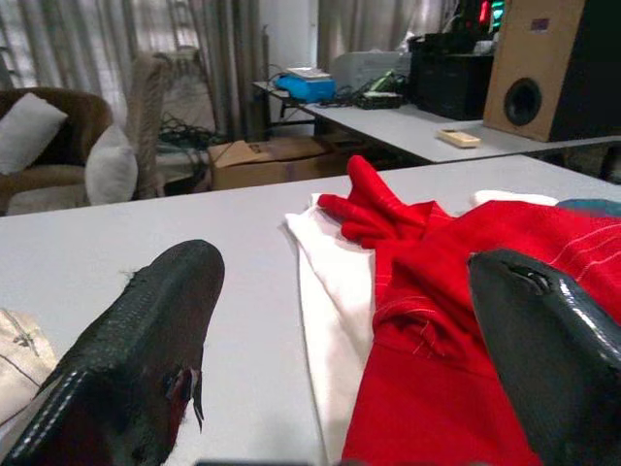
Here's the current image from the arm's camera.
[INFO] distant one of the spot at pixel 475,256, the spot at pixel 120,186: the spot at pixel 120,186
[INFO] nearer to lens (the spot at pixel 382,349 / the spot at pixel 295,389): the spot at pixel 382,349
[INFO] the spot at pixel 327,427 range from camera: 24.6 cm
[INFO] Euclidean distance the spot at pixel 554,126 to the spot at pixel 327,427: 89.7 cm
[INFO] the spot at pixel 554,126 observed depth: 86.9 cm
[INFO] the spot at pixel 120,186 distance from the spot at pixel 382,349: 109.1 cm
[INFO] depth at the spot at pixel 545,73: 85.8 cm
